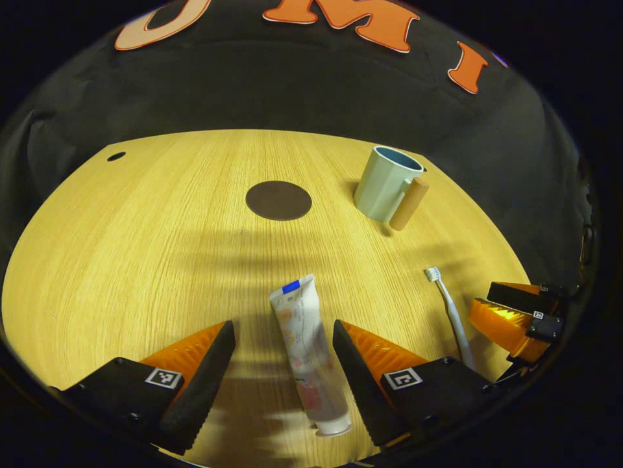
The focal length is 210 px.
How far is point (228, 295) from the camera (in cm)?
18.5
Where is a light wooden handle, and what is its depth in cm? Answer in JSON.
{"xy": [417, 189], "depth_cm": 19.3}
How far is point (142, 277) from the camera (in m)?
0.182
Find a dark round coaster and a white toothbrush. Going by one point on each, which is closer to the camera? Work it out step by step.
Dark round coaster: at (279, 200), depth ≈ 29.0 cm
White toothbrush: at (431, 272), depth ≈ 22.3 cm
Compare the depths: 22.3 < 29.0
Answer: white toothbrush
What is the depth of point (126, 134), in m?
0.422
